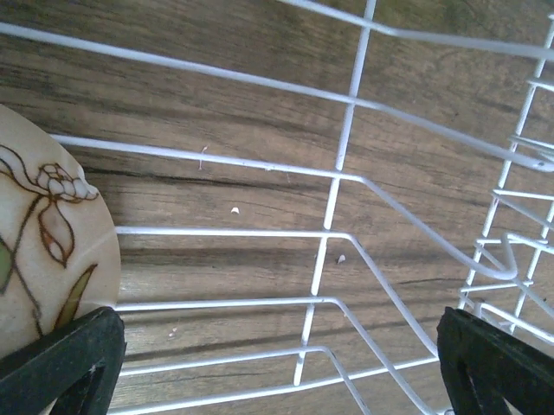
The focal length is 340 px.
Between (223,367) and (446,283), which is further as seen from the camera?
(446,283)

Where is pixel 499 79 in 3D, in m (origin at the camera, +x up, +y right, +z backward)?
(0.076, 0.133, -0.198)

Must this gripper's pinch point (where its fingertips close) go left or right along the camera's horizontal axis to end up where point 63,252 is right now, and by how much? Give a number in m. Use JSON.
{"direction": "left", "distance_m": 0.054}

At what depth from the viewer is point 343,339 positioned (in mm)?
208

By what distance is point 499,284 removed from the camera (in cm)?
25.3

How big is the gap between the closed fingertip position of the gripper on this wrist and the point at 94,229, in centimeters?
6.1

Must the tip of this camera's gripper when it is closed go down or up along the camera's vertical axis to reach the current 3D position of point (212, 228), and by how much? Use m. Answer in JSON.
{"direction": "up", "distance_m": 0.025}

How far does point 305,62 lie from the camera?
0.15 meters

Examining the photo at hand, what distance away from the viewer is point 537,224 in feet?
0.83

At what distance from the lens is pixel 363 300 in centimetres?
20.6

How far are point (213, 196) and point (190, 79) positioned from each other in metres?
0.05

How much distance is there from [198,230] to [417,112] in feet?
0.43

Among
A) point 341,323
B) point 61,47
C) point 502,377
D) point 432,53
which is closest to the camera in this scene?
point 502,377

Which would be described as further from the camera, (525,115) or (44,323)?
(525,115)

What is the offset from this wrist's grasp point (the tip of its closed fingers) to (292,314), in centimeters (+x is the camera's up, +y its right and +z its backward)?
(-2.5, 0.8, -9.2)

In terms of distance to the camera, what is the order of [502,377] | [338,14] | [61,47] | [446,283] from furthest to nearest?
[446,283], [338,14], [61,47], [502,377]

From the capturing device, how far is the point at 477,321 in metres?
0.08

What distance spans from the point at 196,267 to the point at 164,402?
7.4 cm

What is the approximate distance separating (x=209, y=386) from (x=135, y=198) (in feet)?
0.36

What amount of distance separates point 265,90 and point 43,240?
0.10 meters

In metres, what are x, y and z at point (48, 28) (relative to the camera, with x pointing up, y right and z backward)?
(0.061, -0.077, -0.113)

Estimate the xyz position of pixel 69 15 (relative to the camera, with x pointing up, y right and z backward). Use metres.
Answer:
(0.066, -0.070, -0.114)

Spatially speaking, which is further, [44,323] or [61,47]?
[61,47]

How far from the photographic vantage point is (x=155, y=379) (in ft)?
0.54

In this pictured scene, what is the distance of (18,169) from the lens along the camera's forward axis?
0.08m

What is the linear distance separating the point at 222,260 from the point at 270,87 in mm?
82

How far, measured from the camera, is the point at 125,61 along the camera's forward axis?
124 mm
